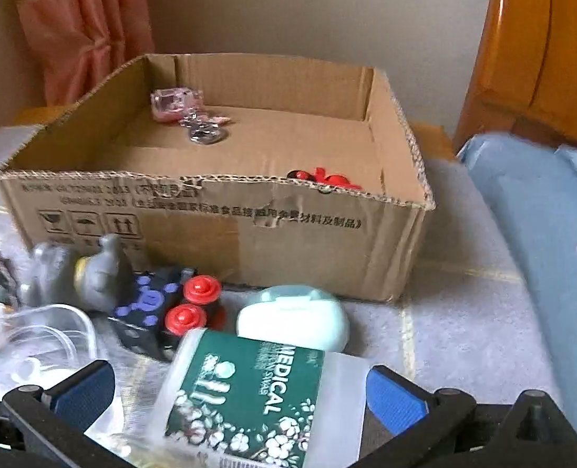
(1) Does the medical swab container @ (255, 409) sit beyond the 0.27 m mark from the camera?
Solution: No.
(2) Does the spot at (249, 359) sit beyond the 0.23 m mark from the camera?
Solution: No.
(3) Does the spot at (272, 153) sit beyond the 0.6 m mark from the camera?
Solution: No.
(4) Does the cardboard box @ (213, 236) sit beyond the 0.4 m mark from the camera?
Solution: No.
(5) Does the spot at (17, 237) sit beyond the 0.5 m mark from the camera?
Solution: No.
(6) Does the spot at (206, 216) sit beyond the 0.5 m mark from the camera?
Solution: No.
